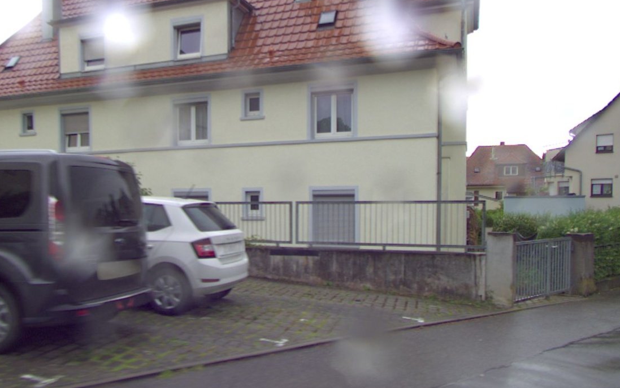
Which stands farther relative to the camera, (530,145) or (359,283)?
(530,145)

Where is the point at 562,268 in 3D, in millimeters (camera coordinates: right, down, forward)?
(4920, 1432, 11821)

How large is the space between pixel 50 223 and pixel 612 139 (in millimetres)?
40667

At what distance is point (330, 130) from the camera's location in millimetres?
15501

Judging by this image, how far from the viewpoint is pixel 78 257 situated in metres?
4.77

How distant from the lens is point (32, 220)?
181 inches

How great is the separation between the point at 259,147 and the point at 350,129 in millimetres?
2559

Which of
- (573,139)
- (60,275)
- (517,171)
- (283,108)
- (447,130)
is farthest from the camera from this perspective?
(517,171)

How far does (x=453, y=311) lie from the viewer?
858cm

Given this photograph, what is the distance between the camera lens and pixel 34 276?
4501 mm

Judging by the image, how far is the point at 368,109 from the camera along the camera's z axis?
15.1m

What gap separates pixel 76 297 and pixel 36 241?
1.92 ft

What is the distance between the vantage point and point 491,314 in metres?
8.93

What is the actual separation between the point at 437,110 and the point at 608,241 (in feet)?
15.4

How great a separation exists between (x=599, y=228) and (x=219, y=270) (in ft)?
30.8

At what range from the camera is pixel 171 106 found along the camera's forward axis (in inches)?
653

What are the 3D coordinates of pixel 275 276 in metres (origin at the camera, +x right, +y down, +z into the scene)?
(-0.69, 1.57, 10.97)

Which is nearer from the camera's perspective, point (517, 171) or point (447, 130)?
point (447, 130)

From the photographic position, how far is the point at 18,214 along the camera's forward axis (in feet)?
15.2

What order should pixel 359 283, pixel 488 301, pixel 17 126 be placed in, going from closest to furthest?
pixel 488 301 < pixel 359 283 < pixel 17 126

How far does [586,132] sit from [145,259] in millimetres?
39247

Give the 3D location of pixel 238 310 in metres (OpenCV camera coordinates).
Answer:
(-0.94, 1.47, 7.27)

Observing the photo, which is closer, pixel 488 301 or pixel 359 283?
pixel 488 301
